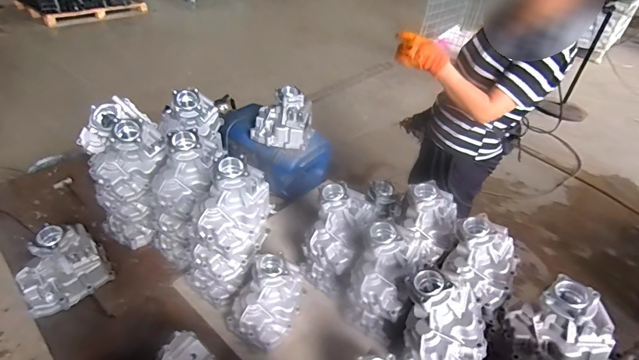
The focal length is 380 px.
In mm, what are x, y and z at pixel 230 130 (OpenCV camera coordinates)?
(-390, -216, 1625)

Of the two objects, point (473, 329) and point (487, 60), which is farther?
point (487, 60)

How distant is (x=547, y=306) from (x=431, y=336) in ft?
0.984

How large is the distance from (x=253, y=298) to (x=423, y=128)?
1.008 meters

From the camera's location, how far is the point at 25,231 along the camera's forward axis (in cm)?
130.1

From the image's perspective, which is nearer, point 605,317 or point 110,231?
point 605,317

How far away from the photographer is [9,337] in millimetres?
1470

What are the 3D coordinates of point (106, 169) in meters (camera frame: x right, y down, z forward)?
(-0.657, -0.034, 1.144)

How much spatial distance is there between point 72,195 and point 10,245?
27.7cm

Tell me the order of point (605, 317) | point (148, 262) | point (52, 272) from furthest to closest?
1. point (148, 262)
2. point (52, 272)
3. point (605, 317)

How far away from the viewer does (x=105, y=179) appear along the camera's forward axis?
1.153m

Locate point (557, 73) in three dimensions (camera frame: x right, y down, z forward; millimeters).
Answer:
(665, -300, 1090)

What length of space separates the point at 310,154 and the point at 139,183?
67.4 cm

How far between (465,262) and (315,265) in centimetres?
45.3

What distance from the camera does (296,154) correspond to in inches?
60.66

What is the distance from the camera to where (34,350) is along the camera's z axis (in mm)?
1411

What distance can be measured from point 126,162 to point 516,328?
3.951 ft

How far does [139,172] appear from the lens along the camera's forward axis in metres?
1.193

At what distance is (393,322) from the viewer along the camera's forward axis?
3.404 feet

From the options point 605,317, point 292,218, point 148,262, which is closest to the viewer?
point 605,317

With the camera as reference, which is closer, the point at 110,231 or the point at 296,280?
the point at 296,280

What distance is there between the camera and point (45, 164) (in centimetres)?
174.1

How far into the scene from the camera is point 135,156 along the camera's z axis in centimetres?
116.1
